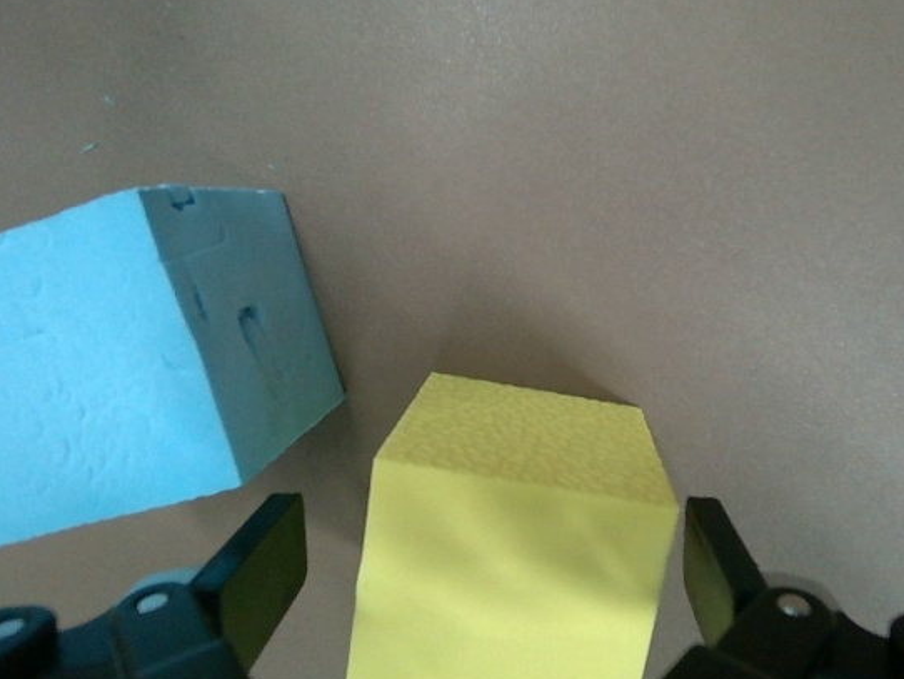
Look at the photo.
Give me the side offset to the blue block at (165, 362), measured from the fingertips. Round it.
Left 0.06 meters.
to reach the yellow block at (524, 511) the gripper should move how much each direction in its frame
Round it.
Right 0.01 meters, up 0.03 meters, back 0.04 meters.
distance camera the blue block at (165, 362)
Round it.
0.12 meters.
